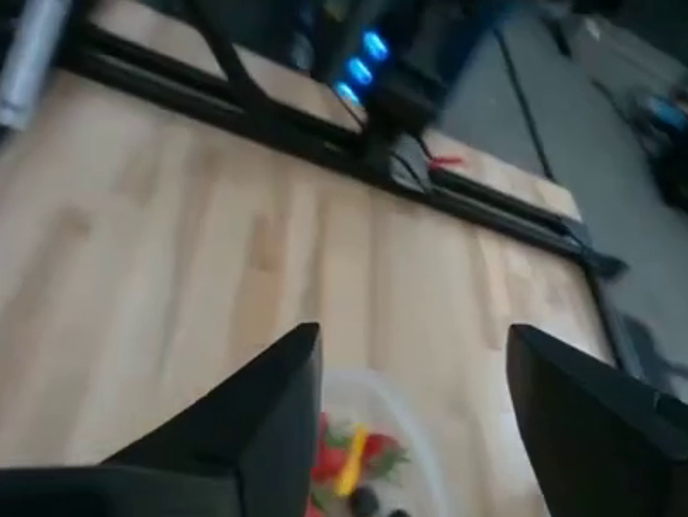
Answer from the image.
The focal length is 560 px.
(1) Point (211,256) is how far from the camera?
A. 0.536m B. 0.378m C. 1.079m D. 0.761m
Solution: A. 0.536m
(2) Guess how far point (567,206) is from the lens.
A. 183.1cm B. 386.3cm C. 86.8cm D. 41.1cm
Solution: C. 86.8cm
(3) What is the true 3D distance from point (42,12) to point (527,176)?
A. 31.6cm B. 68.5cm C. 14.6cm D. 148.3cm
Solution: B. 68.5cm
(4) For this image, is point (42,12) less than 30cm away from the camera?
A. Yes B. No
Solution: B. No
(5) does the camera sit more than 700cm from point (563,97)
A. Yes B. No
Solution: B. No
